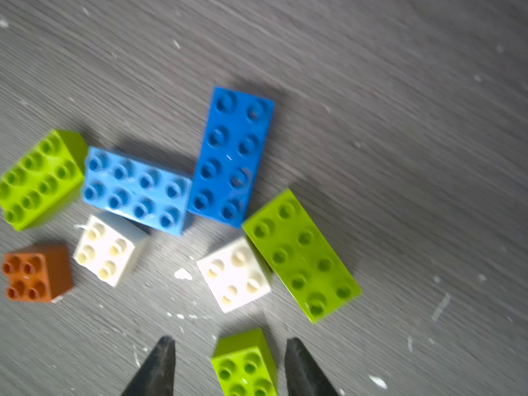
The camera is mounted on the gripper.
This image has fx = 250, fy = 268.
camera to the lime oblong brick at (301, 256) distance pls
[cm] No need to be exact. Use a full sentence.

The camera depth at the lime oblong brick at (301, 256) is 13cm.

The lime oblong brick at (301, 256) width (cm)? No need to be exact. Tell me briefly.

For the lime oblong brick at (301, 256), the width is 3cm.

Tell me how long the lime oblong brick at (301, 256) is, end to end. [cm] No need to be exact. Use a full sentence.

The actual length of the lime oblong brick at (301, 256) is close to 6cm.

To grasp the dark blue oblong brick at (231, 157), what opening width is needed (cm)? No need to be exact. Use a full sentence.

In reality, the dark blue oblong brick at (231, 157) is 3cm wide.

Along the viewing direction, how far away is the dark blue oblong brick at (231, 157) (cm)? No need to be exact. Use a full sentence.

From where the picture was taken, the dark blue oblong brick at (231, 157) is about 13cm away.

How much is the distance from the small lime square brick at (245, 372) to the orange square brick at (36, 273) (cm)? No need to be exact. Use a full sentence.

The real-world distance between the small lime square brick at (245, 372) and the orange square brick at (36, 273) is approximately 14cm.

